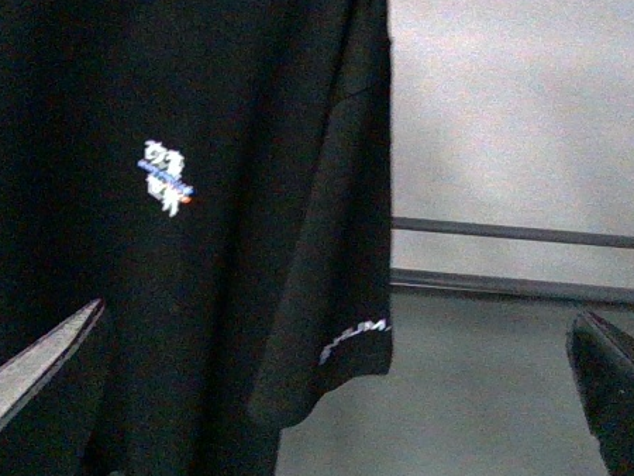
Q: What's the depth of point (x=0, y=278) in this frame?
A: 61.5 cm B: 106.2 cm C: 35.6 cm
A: C
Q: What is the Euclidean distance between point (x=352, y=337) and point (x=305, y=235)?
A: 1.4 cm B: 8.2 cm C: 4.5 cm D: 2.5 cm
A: B
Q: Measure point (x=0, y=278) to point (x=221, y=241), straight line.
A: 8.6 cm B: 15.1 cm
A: B
